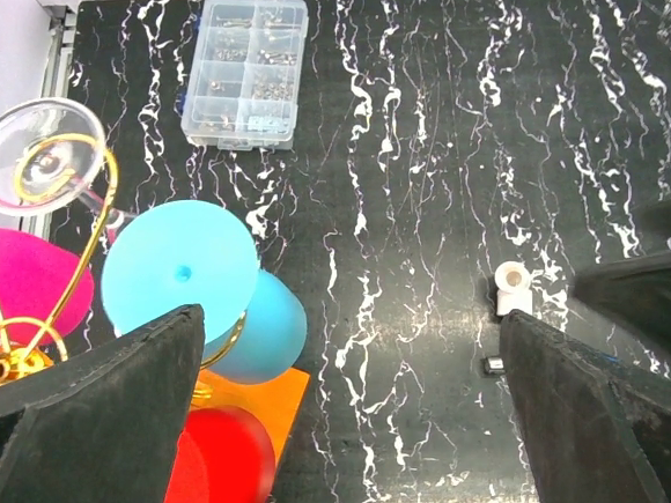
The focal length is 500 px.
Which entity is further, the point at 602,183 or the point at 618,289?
the point at 602,183

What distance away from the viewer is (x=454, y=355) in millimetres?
557

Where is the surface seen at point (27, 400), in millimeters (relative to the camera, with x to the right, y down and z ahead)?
(-49, 24, 81)

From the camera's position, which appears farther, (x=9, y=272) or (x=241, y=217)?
(x=241, y=217)

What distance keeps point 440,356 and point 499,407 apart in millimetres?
84

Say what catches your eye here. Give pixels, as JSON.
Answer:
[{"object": "gold wire wine glass rack", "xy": [112, 190]}, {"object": "clear plastic parts box", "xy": [244, 71]}, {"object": "cyan wine glass", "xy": [179, 270]}]

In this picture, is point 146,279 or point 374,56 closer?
point 146,279

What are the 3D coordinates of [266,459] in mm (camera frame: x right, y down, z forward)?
(-46, 141, 339)

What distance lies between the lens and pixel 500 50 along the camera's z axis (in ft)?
2.19

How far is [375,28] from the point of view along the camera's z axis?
2.259ft

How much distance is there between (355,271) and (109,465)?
0.50 meters

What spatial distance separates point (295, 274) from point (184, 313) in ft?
1.50

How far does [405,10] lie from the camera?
27.32 inches

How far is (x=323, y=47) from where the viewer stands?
2.242ft

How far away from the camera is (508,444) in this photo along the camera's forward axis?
0.53 metres

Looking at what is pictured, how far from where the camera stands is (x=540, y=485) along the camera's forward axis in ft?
0.38

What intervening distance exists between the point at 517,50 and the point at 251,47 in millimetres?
354

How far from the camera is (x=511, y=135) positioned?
631 millimetres
